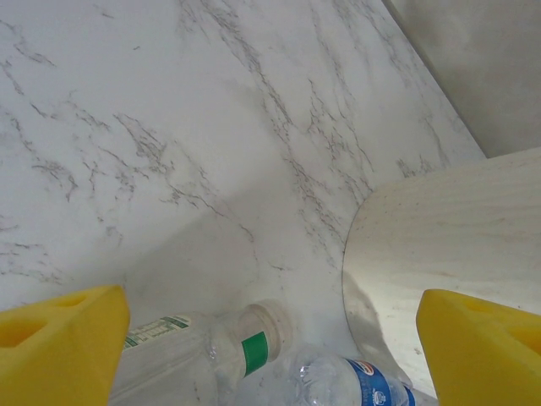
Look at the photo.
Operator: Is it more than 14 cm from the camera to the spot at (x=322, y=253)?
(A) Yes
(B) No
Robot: A
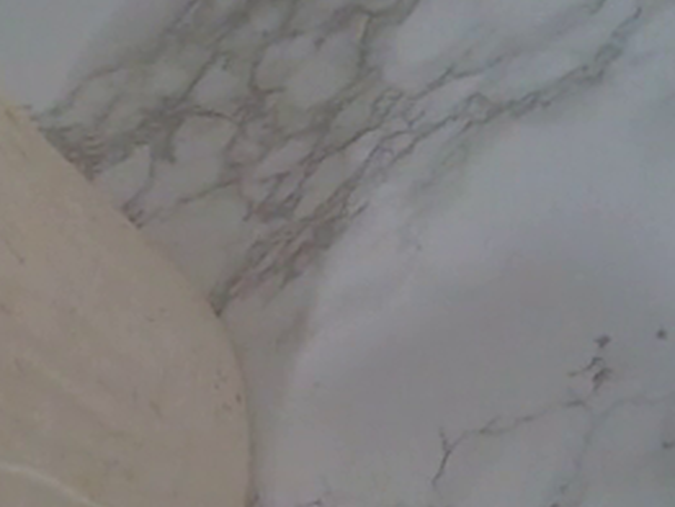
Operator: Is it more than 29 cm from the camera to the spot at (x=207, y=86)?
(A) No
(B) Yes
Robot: B
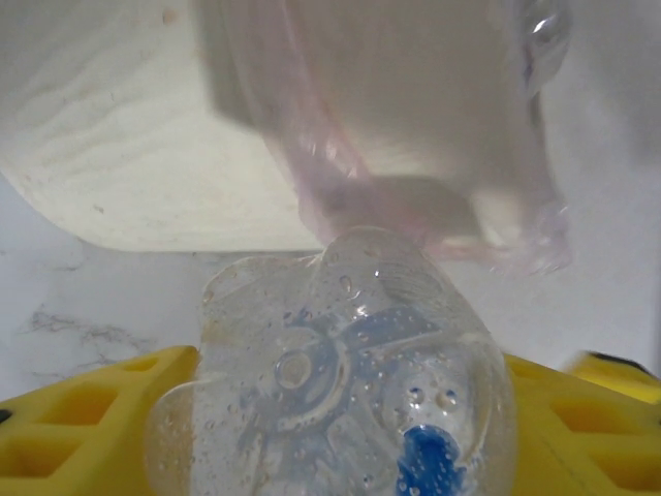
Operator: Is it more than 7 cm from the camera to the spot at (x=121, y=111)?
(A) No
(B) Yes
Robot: B
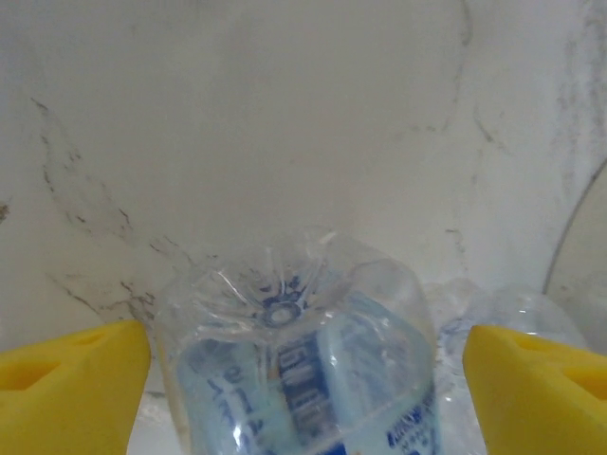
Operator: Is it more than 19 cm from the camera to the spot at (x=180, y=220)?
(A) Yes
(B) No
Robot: B
